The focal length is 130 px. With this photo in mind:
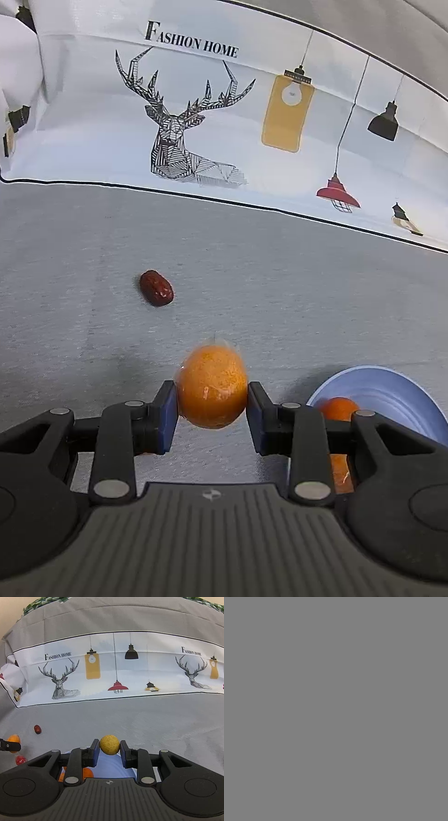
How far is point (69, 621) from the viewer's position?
1.443 ft

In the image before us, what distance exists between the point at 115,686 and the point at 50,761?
46.5 centimetres

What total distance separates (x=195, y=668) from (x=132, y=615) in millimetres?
370

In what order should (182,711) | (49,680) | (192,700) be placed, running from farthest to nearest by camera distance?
1. (49,680)
2. (192,700)
3. (182,711)

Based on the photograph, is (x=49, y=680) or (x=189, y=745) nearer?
(x=189, y=745)

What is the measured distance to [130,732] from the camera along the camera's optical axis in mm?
338

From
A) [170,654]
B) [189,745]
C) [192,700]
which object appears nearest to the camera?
[189,745]

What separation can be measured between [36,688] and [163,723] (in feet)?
1.820

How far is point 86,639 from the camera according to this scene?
478mm

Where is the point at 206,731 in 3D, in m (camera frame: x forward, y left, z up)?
(0.305, -0.285, -0.066)

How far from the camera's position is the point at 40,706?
0.457 metres

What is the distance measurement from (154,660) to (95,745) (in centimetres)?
49.8

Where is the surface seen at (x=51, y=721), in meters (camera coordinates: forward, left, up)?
(0.388, 0.197, -0.040)

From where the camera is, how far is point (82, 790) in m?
0.049

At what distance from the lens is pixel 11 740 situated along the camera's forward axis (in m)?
0.199

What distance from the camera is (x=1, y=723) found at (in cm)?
35.9

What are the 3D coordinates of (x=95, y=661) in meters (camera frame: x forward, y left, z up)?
(0.515, 0.070, 0.202)

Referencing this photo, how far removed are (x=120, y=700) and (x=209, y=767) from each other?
1.153 ft

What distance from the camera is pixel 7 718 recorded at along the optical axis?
1.295ft

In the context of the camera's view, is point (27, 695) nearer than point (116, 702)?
No

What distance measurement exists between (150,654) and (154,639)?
0.222 ft

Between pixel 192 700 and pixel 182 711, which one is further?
pixel 192 700

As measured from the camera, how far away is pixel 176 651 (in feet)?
1.566
